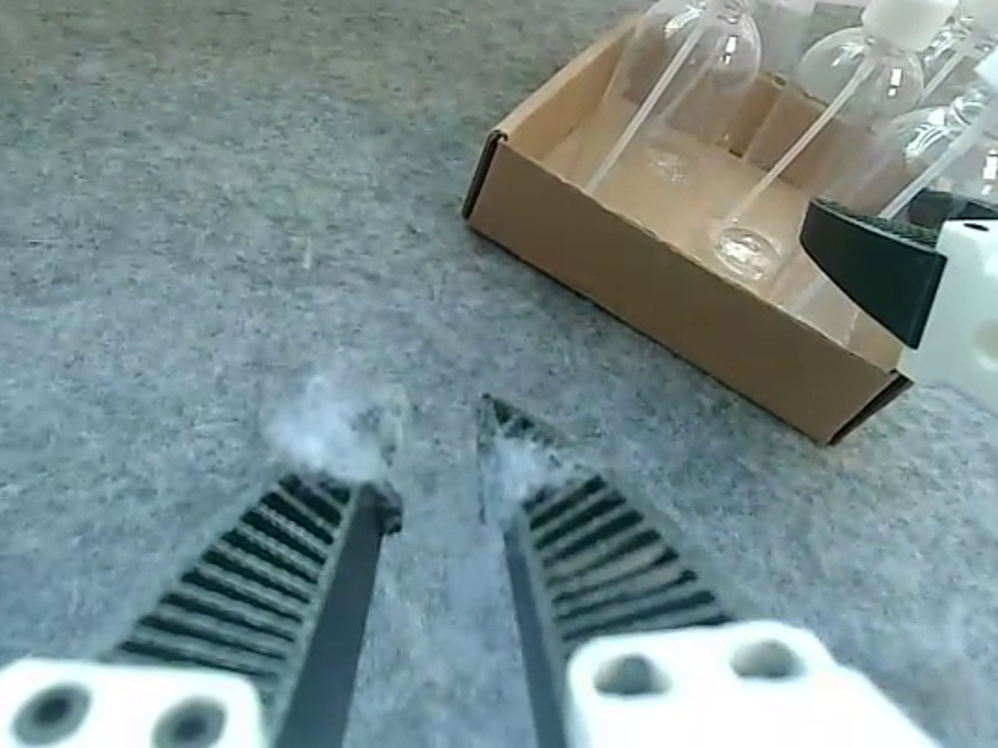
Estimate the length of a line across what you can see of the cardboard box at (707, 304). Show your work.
Real size ≈ 15.2 cm
Edges: (527, 101), (830, 442)
Apparent size = √((830 − 527)² + (442 − 101)²) = 456 px
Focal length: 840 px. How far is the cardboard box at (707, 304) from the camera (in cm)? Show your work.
Depth = focal length × real size / apparent size = 840 × 15.2 / 456 = 28.0 cm
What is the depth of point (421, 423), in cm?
24.2
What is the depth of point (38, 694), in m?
0.077
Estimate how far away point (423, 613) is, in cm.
20.3
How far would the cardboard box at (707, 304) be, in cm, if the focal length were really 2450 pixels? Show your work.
Depth = focal length × real size / apparent size = 2450 × 15.2 / 456 = 81.7 cm
